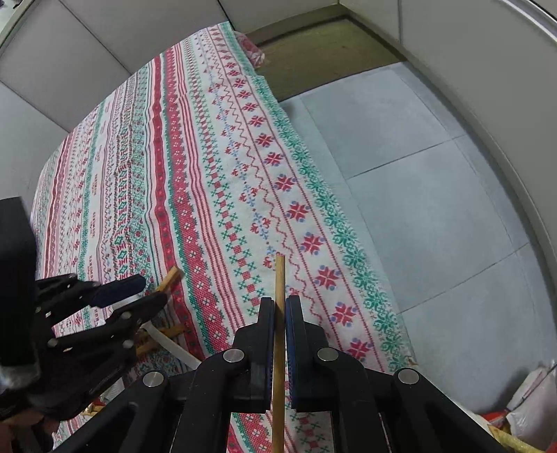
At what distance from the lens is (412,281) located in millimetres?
441

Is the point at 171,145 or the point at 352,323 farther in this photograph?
the point at 171,145

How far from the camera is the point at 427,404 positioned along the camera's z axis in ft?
0.143

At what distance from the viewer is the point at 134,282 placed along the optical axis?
7.65 inches

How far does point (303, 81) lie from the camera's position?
663 millimetres

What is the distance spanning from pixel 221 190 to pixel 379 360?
18.8cm

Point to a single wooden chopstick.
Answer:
(279, 331)

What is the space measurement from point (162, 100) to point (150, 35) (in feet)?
1.959

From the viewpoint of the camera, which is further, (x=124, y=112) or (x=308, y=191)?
(x=124, y=112)

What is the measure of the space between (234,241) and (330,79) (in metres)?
0.647

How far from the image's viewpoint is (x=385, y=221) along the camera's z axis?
19.25 inches

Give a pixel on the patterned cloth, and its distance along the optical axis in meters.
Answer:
(195, 194), 0.235 meters

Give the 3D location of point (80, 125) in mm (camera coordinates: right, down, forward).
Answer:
(-456, -250, 422)

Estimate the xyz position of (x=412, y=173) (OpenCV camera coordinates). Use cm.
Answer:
(28.3, -13.3, 49.8)

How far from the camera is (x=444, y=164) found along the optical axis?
478 millimetres

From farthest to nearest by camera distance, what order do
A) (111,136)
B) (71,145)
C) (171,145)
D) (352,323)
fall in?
(71,145) → (111,136) → (171,145) → (352,323)

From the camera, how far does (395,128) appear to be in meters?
0.537

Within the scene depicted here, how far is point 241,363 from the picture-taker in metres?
0.062

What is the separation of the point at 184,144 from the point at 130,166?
9.3 cm
